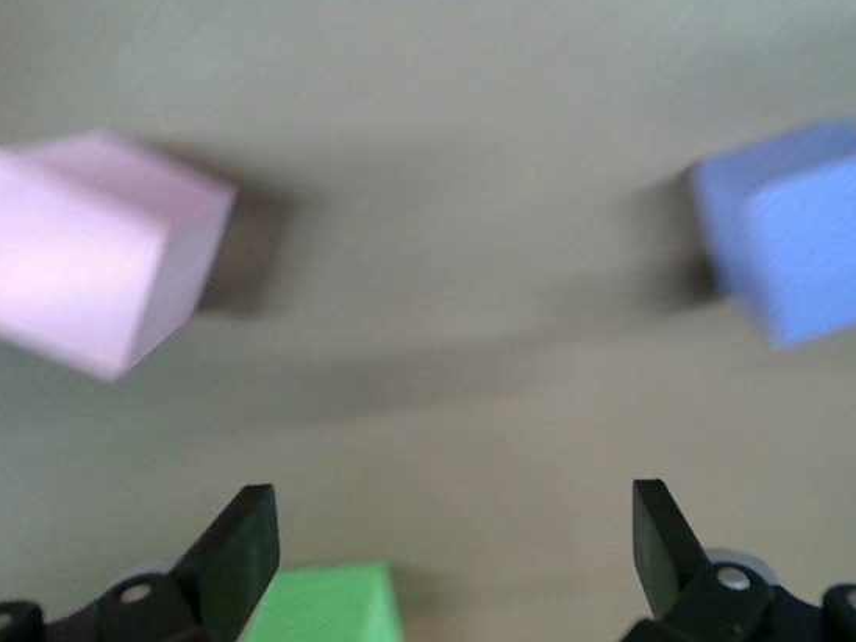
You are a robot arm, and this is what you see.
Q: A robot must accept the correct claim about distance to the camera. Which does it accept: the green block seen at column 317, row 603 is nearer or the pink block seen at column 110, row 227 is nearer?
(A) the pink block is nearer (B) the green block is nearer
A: (A)
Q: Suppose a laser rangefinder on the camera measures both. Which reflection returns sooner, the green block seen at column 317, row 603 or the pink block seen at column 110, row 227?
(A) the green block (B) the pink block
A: (B)
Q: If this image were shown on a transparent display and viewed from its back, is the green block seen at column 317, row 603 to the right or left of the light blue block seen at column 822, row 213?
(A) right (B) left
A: (A)
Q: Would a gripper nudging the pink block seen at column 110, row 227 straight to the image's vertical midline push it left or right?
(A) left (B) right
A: (B)
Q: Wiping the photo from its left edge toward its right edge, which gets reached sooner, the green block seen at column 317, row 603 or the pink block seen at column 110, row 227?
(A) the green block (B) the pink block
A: (B)
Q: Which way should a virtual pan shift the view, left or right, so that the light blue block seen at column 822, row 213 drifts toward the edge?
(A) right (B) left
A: (B)
